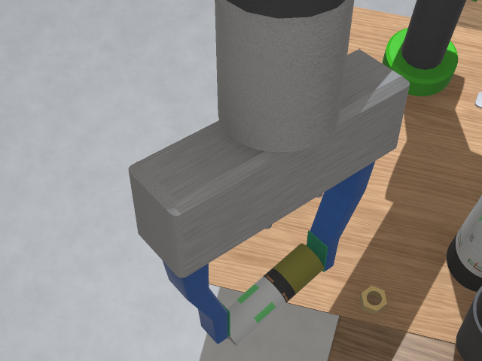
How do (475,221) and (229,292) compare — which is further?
(229,292)

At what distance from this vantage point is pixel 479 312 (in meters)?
0.776

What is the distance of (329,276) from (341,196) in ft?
1.396

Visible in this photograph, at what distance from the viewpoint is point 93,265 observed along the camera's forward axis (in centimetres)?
182.2

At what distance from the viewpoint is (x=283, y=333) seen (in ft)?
5.715

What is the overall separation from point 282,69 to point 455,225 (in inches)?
24.73

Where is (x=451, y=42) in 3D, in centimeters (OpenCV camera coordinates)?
(27.3, -17.9, 94.3)

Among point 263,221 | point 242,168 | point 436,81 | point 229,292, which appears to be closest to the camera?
point 242,168

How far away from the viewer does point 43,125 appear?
79.44 inches

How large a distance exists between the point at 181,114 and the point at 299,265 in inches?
64.44

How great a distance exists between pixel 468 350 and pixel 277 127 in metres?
0.534

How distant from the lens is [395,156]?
90.0 cm

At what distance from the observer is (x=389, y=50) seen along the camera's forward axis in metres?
0.935

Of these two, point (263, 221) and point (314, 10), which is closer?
point (314, 10)

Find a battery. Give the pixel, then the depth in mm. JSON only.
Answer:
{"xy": [272, 292], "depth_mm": 424}

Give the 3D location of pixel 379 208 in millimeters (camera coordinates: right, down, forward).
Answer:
(166, 34, 866)

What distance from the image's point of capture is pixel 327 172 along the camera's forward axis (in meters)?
0.356

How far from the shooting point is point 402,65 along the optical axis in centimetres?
92.4
